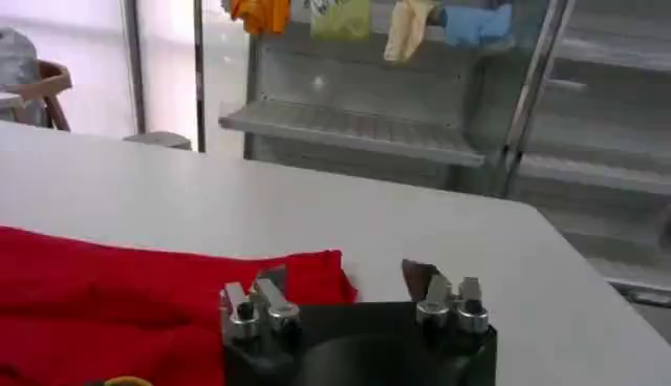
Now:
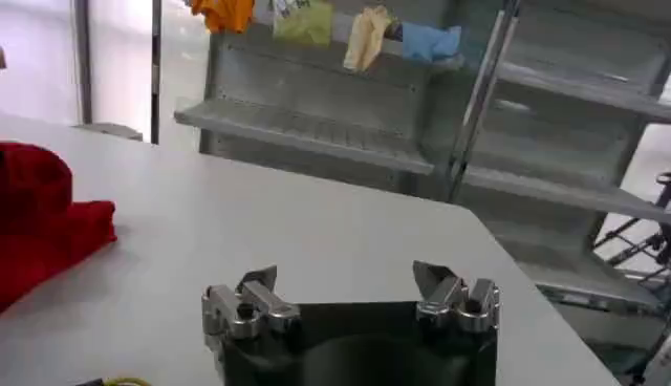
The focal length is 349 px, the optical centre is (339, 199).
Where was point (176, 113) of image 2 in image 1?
[221, 118]
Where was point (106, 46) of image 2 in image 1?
[155, 59]
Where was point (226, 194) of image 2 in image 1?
[271, 201]
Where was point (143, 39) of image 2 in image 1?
[187, 49]
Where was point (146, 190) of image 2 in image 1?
[192, 201]
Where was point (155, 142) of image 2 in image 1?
[202, 148]
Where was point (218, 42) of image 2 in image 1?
[257, 44]
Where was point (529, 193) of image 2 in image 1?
[597, 182]
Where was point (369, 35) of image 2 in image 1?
[410, 23]
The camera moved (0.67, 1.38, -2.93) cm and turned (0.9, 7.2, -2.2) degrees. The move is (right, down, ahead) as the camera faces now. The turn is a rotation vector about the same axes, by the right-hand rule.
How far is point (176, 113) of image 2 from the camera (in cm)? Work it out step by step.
In image 1: (221, 118)
Lens distortion: small
Corrected for the turn = (221, 118) rotated by (-0.9, -7.2, 2.2) degrees = (174, 114)
Parallax in x = 174 - 176 = -2 px, too small to triangulate
Depth by eye: about 115.6 cm
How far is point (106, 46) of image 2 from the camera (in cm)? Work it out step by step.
In image 1: (155, 59)
Lens distortion: small
Corrected for the turn = (155, 59) rotated by (-0.9, -7.2, 2.2) degrees = (102, 46)
Parallax in x = 102 - 106 = -4 px, too small to triangulate
Depth by eye: about 163.8 cm
